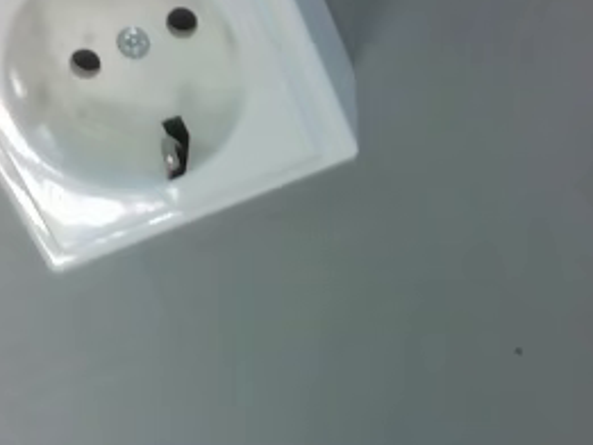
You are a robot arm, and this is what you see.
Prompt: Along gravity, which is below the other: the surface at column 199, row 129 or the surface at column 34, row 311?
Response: Of the surface at column 199, row 129 and the surface at column 34, row 311, the surface at column 34, row 311 is lower.

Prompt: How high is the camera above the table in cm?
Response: The camera is 26.9 cm above the table.

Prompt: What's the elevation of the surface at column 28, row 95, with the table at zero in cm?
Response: Relative to the table, the height of the surface at column 28, row 95 is 4.6 cm.

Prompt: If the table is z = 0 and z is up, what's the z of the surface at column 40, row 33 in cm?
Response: Relative to the table, the height of the surface at column 40, row 33 is 4.2 cm.

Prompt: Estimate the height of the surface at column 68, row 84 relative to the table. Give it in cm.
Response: The surface at column 68, row 84 is 3.4 cm above the table.

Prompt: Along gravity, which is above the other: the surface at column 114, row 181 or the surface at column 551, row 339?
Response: Of the surface at column 114, row 181 and the surface at column 551, row 339, the surface at column 114, row 181 is higher.

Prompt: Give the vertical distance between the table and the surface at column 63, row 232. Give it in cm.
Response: Measured up from the table, the surface at column 63, row 232 is at 5.0 cm.

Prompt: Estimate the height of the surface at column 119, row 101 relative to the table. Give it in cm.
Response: The surface at column 119, row 101 is 3.4 cm above the table.

